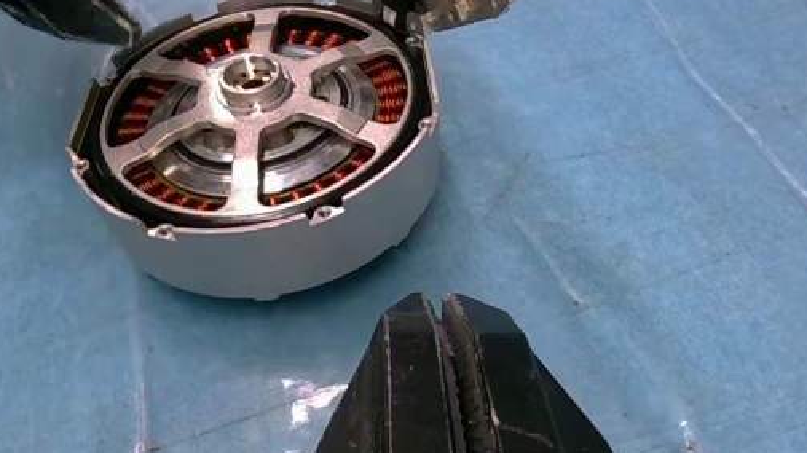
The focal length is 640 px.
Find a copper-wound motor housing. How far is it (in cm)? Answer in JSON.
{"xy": [255, 147], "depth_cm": 15.4}
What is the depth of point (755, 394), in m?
0.142
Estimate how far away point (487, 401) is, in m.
0.069
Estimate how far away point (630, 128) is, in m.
0.197
